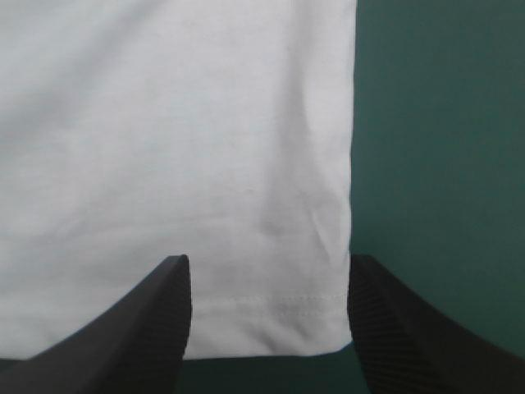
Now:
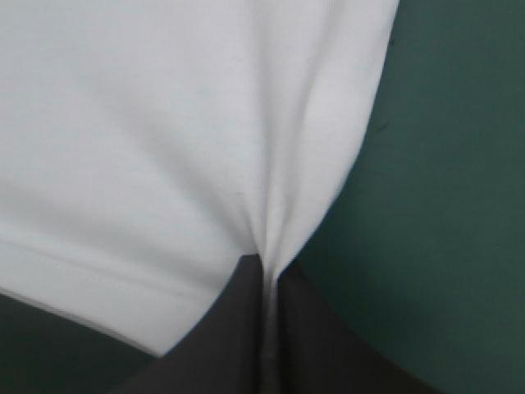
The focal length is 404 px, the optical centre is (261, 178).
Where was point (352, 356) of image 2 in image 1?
on the gripper
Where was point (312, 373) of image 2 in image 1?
on the gripper
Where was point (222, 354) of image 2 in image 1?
on the gripper
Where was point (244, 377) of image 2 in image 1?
on the gripper
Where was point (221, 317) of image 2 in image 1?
on the gripper
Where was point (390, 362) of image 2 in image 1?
on the gripper
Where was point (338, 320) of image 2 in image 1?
on the gripper
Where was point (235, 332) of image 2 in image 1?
on the gripper
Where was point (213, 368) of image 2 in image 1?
on the gripper
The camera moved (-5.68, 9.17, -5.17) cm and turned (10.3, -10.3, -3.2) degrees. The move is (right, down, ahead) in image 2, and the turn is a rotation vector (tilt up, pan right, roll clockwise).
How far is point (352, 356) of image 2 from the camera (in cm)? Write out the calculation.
Match in image 1: it moves with the camera, so can't triangulate
Depth ≈ 7.0 cm
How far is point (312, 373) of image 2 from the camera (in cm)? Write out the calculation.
Match in image 1: it moves with the camera, so can't triangulate
Depth ≈ 6.4 cm
